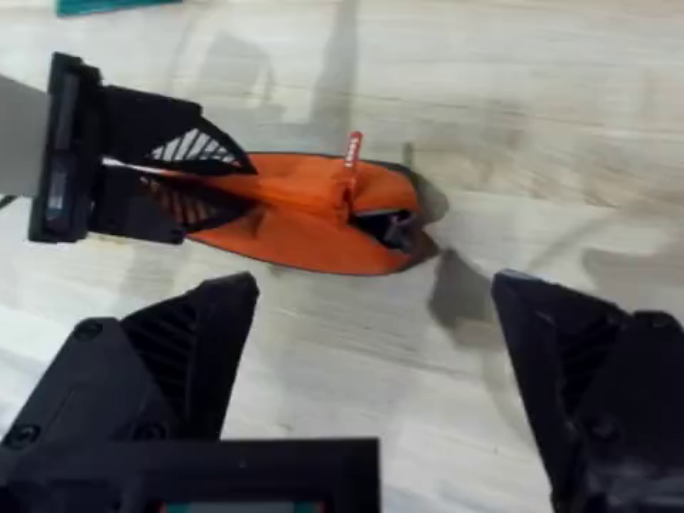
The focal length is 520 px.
Relative to the spot at (650,123), how far back does the spot at (382,406) sit (mm)? Return JSON.
Answer: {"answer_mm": 81}
Pick the farther one: the spot at (114,251) or the spot at (288,64). Return JSON.
Answer: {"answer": "spot at (114,251)"}
What is the depth value of the spot at (2,141) (mm)? Return JSON.
Answer: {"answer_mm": 257}
Find the distance between the spot at (348,188) and the camera. In mm, please. Return JSON.
Answer: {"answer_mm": 318}
Please tell me the depth of the spot at (566,175) as seen from the camera. In mm, please. Return JSON.
Answer: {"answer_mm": 342}
distance the spot at (382,406) and the spot at (566,175)
In mm, please. Return JSON.
Answer: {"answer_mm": 216}
